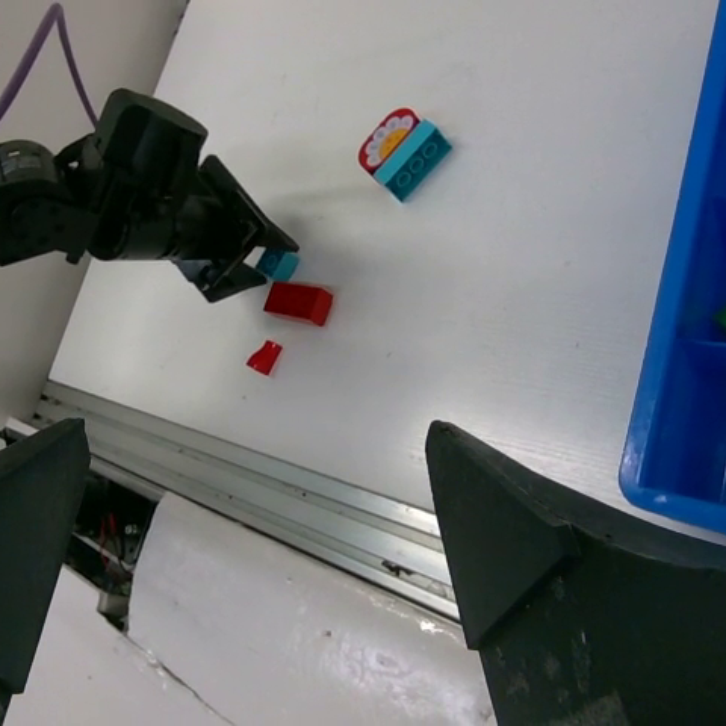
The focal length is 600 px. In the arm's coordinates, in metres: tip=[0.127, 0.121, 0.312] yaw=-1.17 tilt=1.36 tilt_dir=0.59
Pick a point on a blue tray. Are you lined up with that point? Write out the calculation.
Blue tray: at (676, 465)
Where the gripper would land if lowered straight down: (593, 543)
Error right in the image ≈ 0.058 m
Error up in the image ≈ 0.032 m
Image right, in the arm's axes = (cos(yaw), sin(yaw)) = (cos(-1.17), sin(-1.17)) = (0.390, -0.921)
Image up, in the arm's axes = (-sin(yaw), cos(yaw)) = (0.921, 0.390)
Move = error right × image right + error up × image up = 0.058 × (0.390, -0.921) + 0.032 × (0.921, 0.390) = (0.052, -0.041) m
New position = tip + move = (0.127, 0.121) + (0.052, -0.041) = (0.179, 0.080) m
Distance to move = √(0.052² + (-0.041)²) = 0.066 m
Lined up (within 0.02 m)? 0.066 ≥ 0.02, so no
